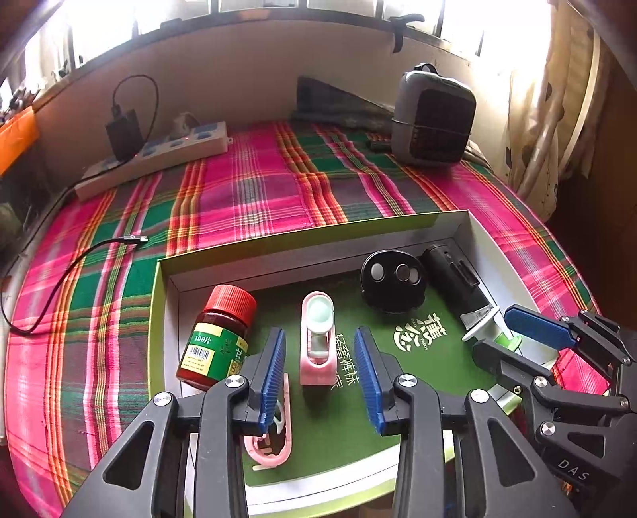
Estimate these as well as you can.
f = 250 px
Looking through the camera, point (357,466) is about 97 mm away.
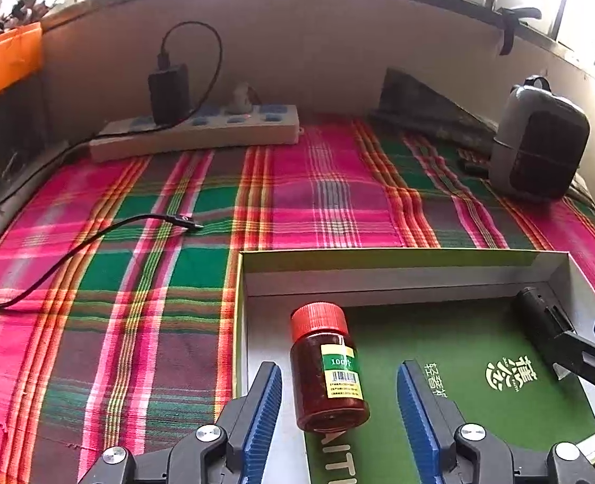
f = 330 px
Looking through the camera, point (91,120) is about 410 mm away.
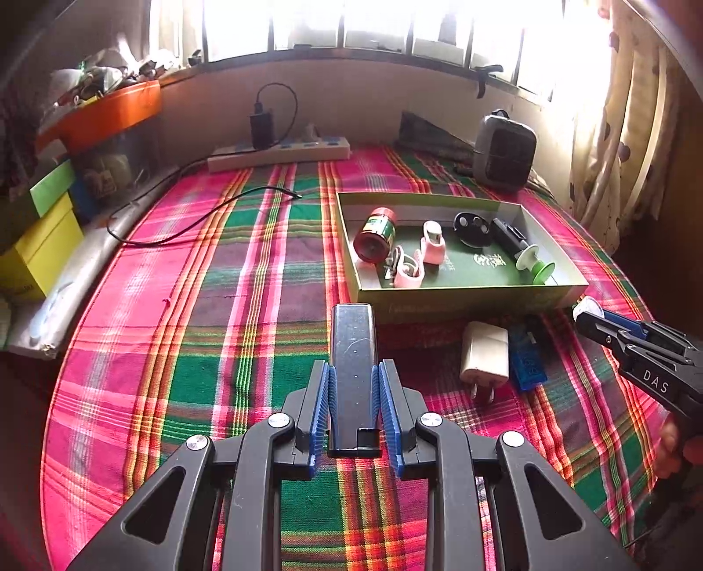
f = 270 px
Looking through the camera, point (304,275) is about 228 mm away.
